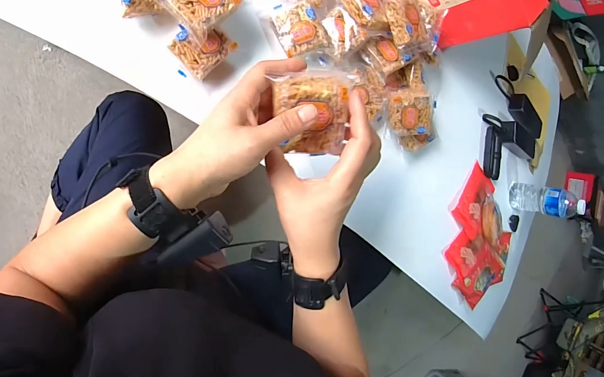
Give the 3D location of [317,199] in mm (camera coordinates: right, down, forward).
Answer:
(13, 9, 294)

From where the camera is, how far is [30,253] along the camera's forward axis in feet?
0.75

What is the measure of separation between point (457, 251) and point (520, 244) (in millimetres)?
394

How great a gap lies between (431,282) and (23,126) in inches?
40.33

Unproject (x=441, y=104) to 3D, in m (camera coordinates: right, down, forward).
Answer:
(0.279, -0.162, 0.621)

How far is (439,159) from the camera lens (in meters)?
0.62

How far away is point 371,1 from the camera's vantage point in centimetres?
43.9

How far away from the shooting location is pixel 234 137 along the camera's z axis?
9.95 inches

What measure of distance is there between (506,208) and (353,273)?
500 mm

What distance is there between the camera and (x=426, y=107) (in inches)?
19.68

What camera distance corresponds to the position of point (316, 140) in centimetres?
31.5

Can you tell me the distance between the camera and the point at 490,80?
0.70 meters

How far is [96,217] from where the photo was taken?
0.796ft

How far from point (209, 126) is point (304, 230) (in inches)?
4.78

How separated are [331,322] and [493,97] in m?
0.67

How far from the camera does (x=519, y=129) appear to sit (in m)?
0.69

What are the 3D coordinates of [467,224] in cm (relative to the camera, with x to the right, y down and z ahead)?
(34.9, 6.4, 65.7)

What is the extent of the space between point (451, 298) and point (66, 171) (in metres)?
0.84
